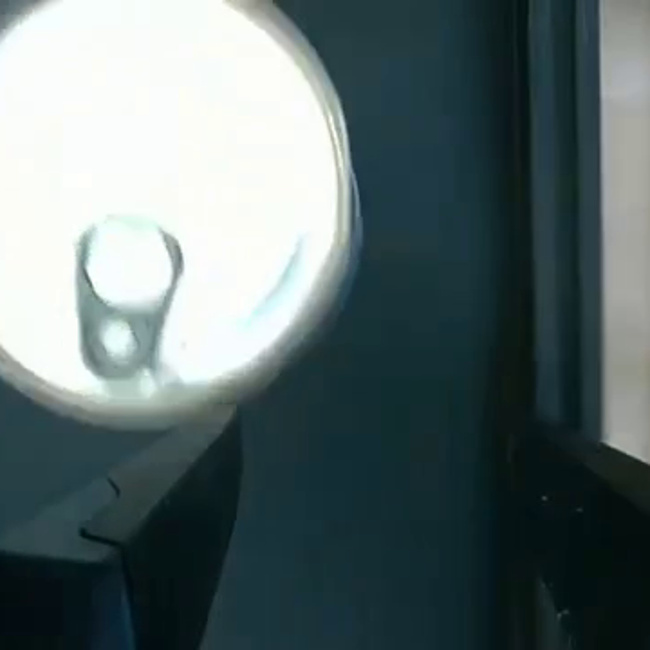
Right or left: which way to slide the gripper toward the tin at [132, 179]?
Left

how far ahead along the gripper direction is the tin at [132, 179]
0.021 metres

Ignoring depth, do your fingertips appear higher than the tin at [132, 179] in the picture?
No

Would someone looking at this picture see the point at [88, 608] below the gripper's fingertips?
Yes

